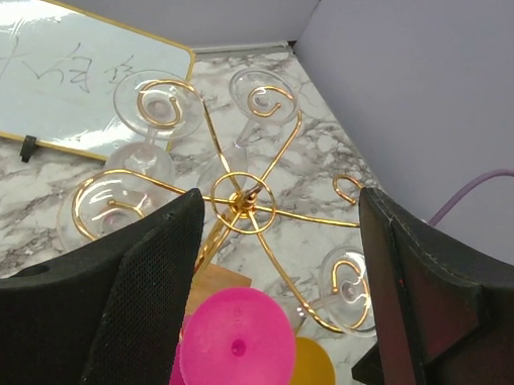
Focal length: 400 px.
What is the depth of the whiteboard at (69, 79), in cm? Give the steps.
Physical size ~ 20.8 cm
Opposite edges: (46, 146), (92, 15)
Apparent size = sqrt((92 - 46)**2 + (146 - 15)**2) = 139 px
Distance = focal length * physical size / apparent size = 400 * 20.8 / 139 = 59.9 cm
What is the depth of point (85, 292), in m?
0.065
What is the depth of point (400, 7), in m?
0.799
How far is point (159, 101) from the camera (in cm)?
31.7
